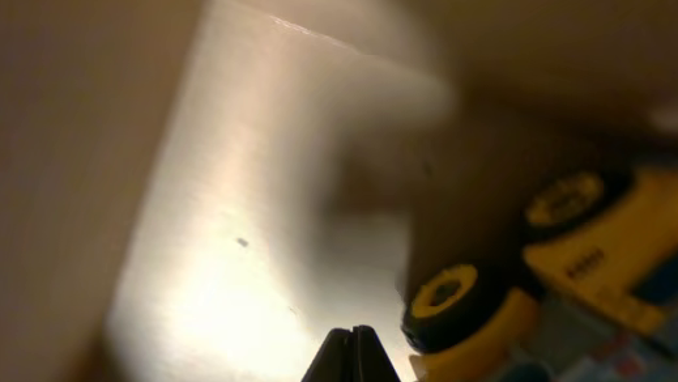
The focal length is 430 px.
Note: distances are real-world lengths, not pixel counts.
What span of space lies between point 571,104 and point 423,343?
7.7cm

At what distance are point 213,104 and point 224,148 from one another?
14mm

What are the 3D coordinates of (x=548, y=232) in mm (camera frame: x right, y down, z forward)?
(52, 10, 104)

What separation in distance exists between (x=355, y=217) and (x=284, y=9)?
6.6cm

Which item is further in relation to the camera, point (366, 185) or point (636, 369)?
point (366, 185)

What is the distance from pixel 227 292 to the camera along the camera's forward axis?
137 mm

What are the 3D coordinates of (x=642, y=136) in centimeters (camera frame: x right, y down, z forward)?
(8.4, -1.5, 11.6)

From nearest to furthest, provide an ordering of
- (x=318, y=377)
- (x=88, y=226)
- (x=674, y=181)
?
(x=318, y=377)
(x=674, y=181)
(x=88, y=226)

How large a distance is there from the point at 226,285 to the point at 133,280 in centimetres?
2.9

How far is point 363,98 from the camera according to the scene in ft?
0.434

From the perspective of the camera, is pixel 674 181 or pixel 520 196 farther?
pixel 520 196

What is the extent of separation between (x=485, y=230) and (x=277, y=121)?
7.2 cm

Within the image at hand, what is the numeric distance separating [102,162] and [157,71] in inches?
1.19

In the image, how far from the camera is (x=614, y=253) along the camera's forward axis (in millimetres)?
92

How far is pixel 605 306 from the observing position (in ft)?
0.287

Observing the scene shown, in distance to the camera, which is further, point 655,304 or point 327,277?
point 327,277

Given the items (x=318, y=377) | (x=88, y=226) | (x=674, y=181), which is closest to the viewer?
(x=318, y=377)

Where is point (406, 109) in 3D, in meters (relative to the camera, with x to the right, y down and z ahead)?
(0.021, -0.025, 0.132)

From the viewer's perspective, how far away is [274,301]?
137 millimetres

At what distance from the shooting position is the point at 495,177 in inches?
4.92

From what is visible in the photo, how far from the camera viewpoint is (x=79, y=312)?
0.421ft

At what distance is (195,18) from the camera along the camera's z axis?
13.0cm

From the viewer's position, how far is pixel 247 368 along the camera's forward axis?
0.455ft
